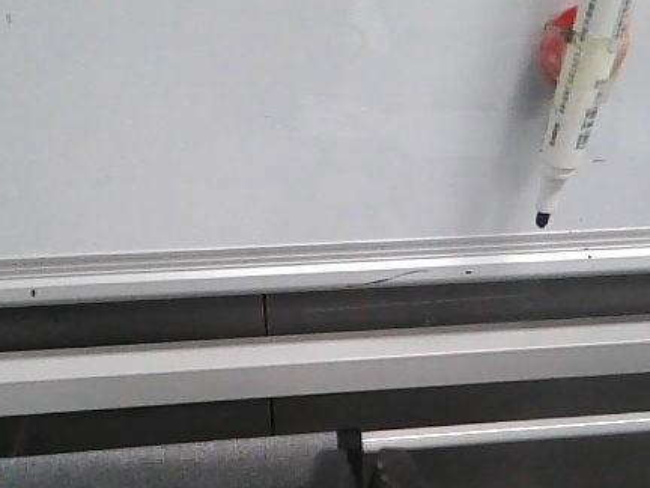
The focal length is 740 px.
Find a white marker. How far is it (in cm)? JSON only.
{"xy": [590, 65], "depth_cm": 23.1}
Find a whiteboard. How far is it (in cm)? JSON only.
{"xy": [92, 107], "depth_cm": 24.6}
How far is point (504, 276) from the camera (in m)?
0.30
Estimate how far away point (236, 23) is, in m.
0.24
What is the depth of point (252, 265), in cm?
28.6
